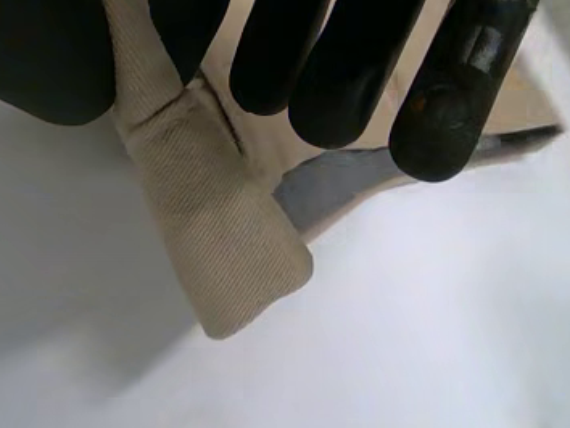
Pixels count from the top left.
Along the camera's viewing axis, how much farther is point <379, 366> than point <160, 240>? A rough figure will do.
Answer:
47 mm
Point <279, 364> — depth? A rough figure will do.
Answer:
214 mm
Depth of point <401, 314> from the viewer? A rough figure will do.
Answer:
268 mm
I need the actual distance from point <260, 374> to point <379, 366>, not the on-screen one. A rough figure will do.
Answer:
59 mm
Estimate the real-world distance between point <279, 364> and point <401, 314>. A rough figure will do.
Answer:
74 mm
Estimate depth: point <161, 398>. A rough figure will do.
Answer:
180 mm
